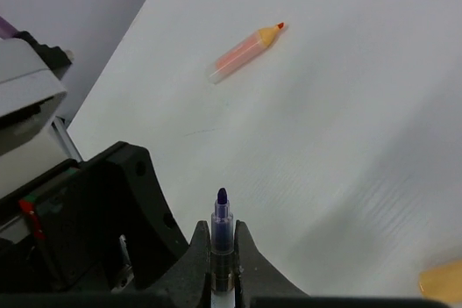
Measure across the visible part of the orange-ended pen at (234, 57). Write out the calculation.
Actual size ≈ 10.5 cm
Edges: (207, 78), (283, 23)
Size in the image = √((283 - 207)² + (78 - 23)²) = 94 px
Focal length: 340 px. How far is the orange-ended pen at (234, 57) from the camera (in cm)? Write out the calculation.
Distance = focal length × actual size / size in the image = 340 × 10.5 / 94 = 38.0 cm
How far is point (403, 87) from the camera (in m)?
0.278
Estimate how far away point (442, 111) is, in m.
0.258
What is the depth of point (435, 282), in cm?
22.3
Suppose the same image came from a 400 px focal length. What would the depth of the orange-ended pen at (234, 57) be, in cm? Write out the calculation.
Distance = focal length × actual size / size in the image = 400 × 10.5 / 94 = 44.7 cm
